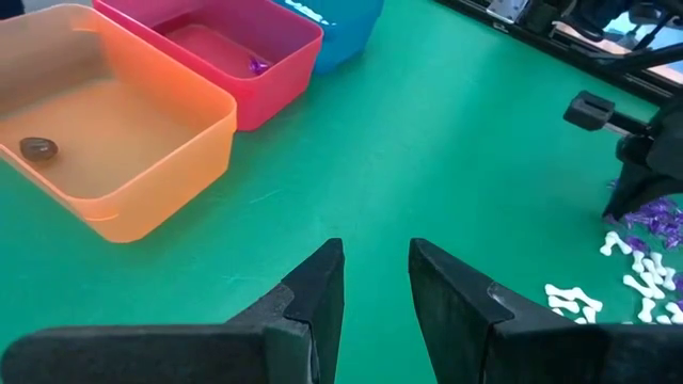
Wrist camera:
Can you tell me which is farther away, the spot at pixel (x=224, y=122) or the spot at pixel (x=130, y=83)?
the spot at pixel (x=130, y=83)
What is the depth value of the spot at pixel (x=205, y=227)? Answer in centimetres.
27.9 centimeters
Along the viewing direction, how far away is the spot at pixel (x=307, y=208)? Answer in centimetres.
31.2 centimeters
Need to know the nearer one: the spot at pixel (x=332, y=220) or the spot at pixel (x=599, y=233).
the spot at pixel (x=332, y=220)
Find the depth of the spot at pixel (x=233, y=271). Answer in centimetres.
26.3 centimeters
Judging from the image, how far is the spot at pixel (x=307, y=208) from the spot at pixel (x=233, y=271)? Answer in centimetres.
8.5 centimeters
